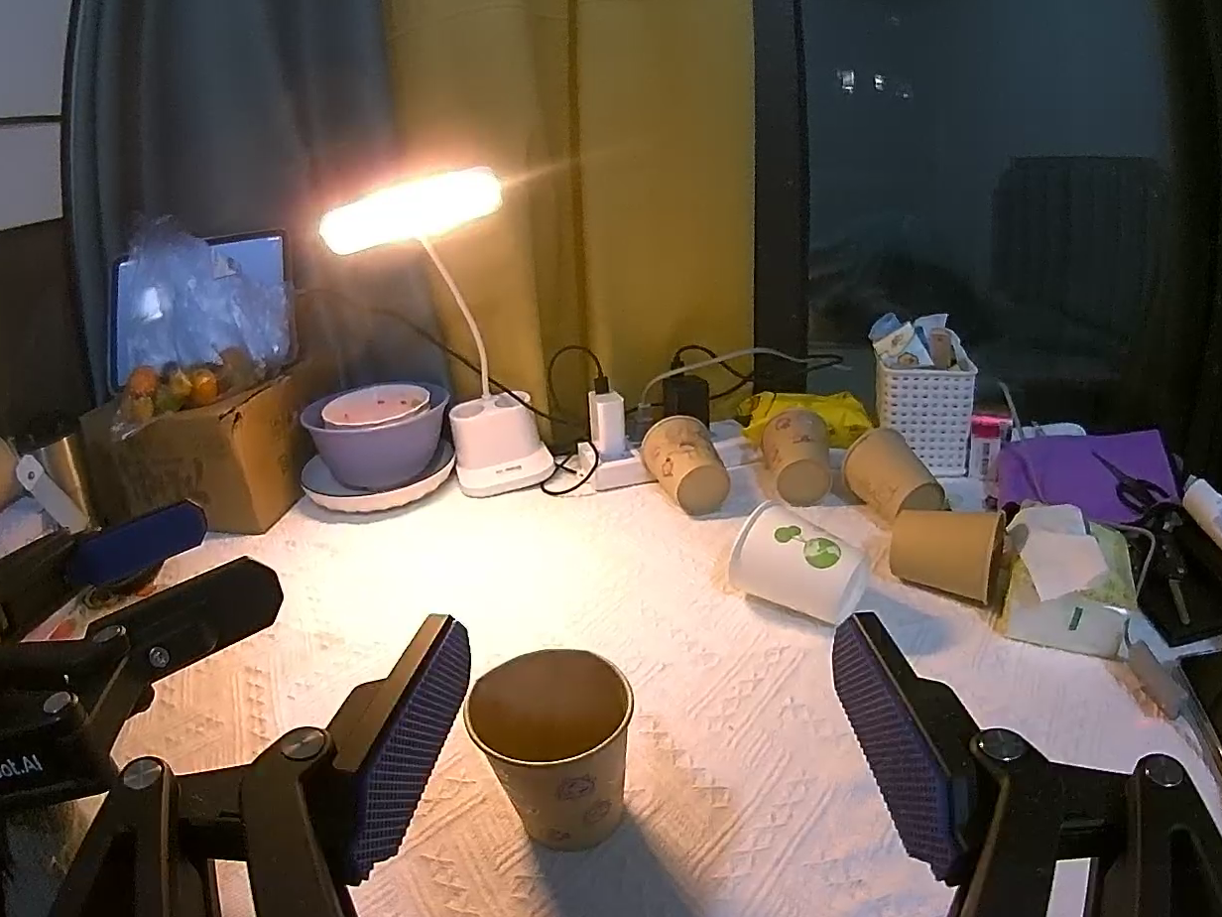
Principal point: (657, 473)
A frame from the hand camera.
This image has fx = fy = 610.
**Compute the position of the brown paper cup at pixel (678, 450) relative to the camera in millimeters. Axis convention: x right, y down, z forward.**
26, -7, 563

